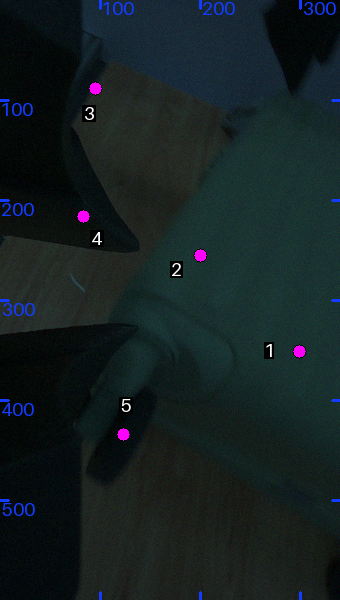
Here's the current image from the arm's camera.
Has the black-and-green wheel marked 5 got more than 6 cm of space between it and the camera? yep
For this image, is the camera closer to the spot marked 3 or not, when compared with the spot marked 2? nope
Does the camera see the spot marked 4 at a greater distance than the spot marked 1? nope
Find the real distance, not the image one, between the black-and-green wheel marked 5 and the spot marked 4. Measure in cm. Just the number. 10.8
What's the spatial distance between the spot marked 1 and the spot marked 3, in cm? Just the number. 66.1
